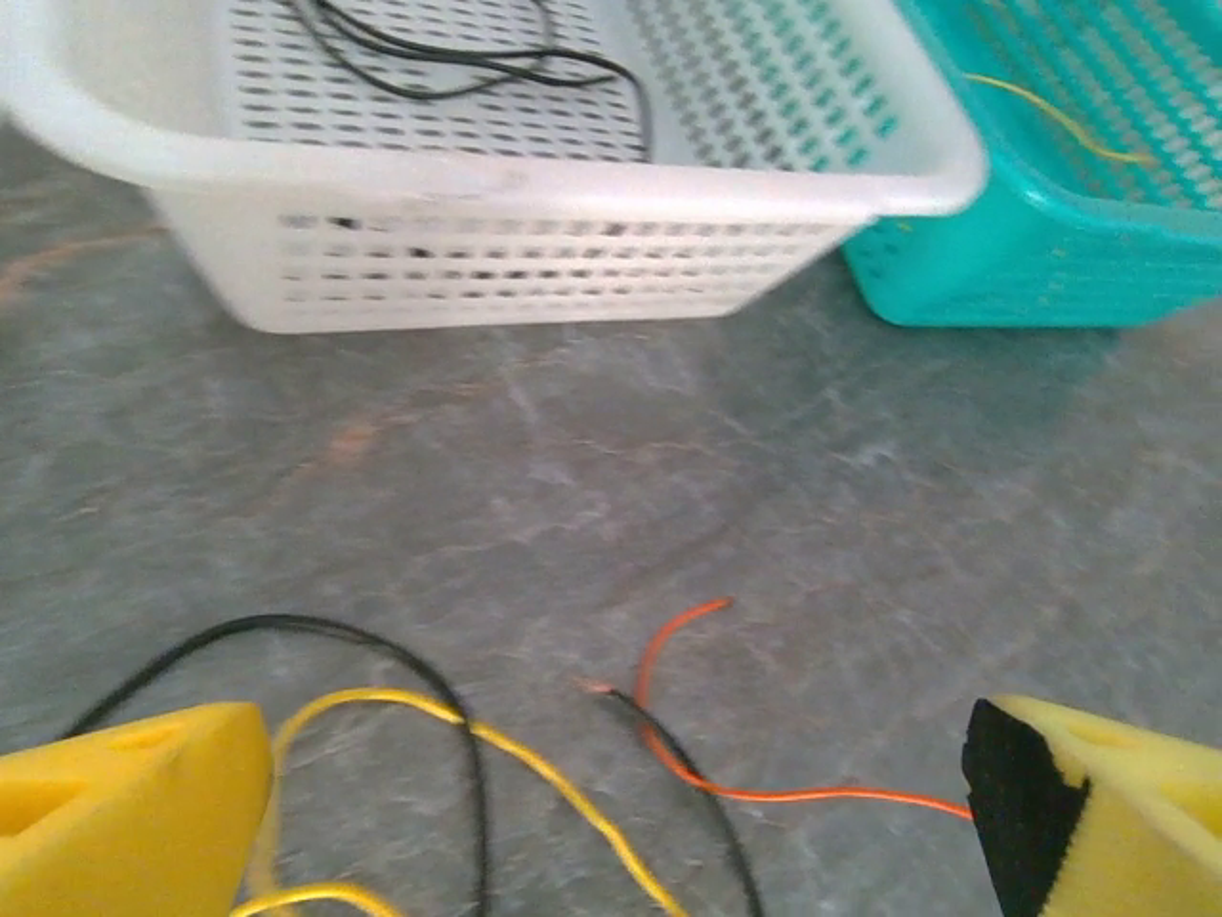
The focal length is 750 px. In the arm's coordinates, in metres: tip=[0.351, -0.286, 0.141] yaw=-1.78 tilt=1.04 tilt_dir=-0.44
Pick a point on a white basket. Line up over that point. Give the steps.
White basket: at (499, 209)
Where the gripper would land: (448, 831)
Error right in the image ≈ -0.018 m, after correcting for the viewing angle (in raw pixels, the point is right of the landing spot)
Error up in the image ≈ 0.114 m
Image right, in the arm's axes = (cos(yaw), sin(yaw)) = (cos(-1.78), sin(-1.78)) = (-0.208, -0.978)
Image up, in the arm's axes = (-sin(yaw), cos(yaw)) = (0.978, -0.208)
Move = error right × image right + error up × image up = -0.018 × (-0.208, -0.978) + 0.114 × (0.978, -0.208) = (0.115, -0.006) m
Goal = tip + move = (0.351, -0.286) + (0.115, -0.006) = (0.466, -0.292) m
Length of the move = √(0.115² + (-0.006)²) = 0.115 m
Already lined up (within 0.02 m)? 0.115 ≥ 0.02, so no
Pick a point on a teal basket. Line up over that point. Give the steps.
Teal basket: at (1079, 239)
Where the gripper would land: (448, 831)
Error right in the image ≈ 0.188 m
Error up in the image ≈ 0.186 m
Image right, in the arm's axes = (cos(yaw), sin(yaw)) = (cos(-1.78), sin(-1.78)) = (-0.208, -0.978)
Image up, in the arm's axes = (-sin(yaw), cos(yaw)) = (0.978, -0.208)
Move = error right × image right + error up × image up = 0.188 × (-0.208, -0.978) + 0.186 × (0.978, -0.208) = (0.143, -0.223) m
Goal = tip + move = (0.351, -0.286) + (0.143, -0.223) = (0.494, -0.509) m
Length of the move = √(0.143² + (-0.223)²) = 0.265 m
Already lined up (within 0.02 m)? 0.265 ≥ 0.02, so no
